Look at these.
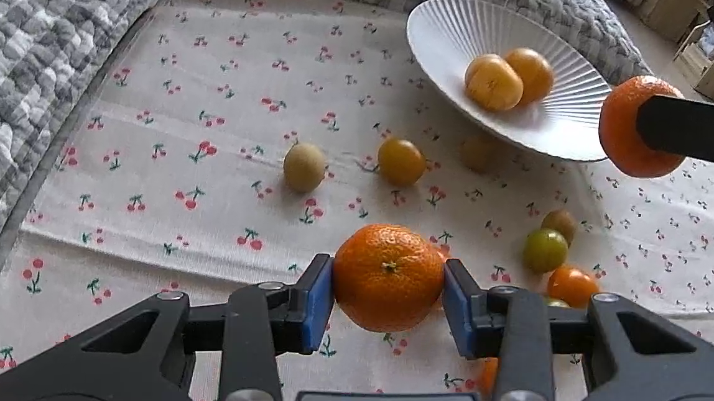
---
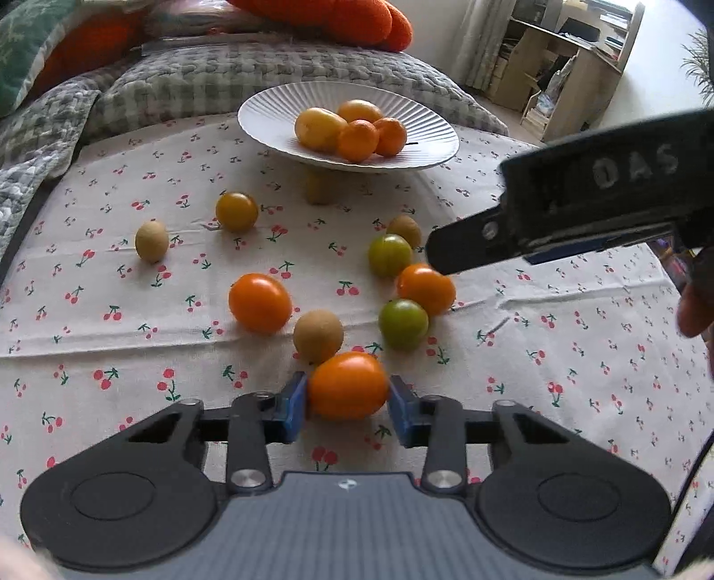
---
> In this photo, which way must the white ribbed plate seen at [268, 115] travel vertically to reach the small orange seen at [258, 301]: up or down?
down
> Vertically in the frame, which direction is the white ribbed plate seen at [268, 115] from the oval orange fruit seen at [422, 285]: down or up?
up
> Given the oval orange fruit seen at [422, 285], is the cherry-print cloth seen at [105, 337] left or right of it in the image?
left
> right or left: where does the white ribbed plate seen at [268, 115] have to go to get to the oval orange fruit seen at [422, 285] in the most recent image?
right
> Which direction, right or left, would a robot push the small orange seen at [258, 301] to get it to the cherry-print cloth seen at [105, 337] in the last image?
left
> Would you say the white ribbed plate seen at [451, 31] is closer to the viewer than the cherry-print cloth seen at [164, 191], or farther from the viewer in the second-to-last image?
farther
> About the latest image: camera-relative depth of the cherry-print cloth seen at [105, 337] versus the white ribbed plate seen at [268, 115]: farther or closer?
closer
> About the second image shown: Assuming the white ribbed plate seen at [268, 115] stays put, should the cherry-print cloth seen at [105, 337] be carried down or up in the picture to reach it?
up
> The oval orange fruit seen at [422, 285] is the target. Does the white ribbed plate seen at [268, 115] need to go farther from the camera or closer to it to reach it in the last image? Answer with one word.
closer
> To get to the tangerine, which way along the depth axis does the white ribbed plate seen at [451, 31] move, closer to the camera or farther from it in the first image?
closer
